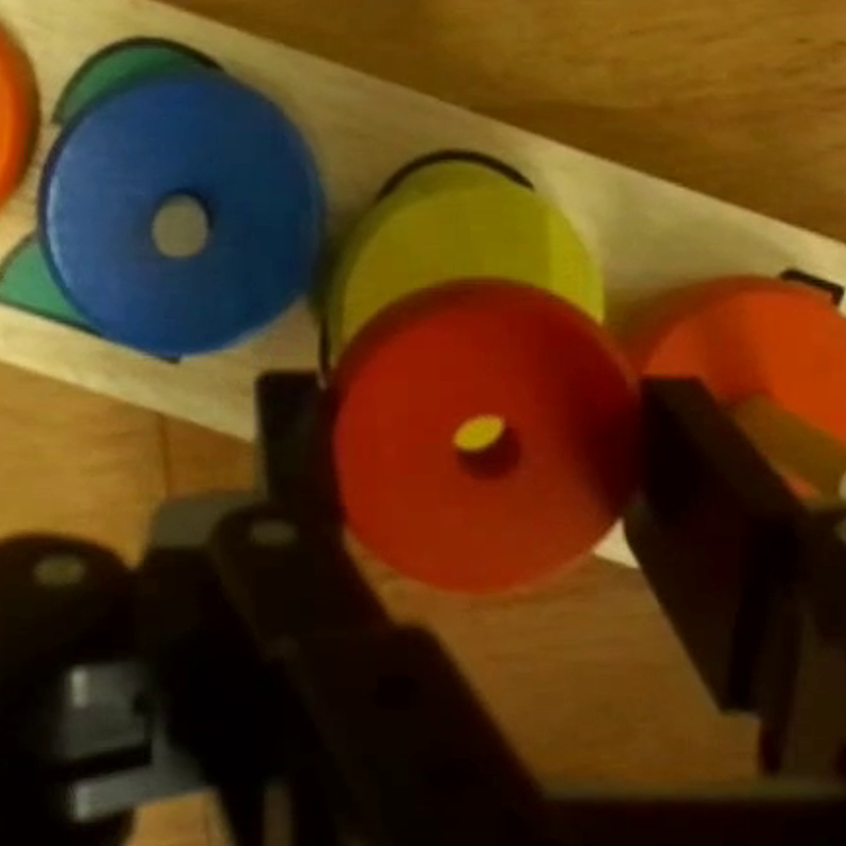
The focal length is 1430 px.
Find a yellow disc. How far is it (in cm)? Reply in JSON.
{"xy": [463, 246], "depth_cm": 18.2}
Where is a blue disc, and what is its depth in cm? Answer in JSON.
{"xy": [181, 214], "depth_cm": 18.3}
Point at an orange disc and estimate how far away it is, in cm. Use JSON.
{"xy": [761, 351], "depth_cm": 19.0}
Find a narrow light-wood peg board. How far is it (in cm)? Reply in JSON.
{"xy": [652, 246], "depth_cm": 19.9}
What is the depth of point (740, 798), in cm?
9.6
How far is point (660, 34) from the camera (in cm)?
20.7
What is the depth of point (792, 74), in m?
0.209
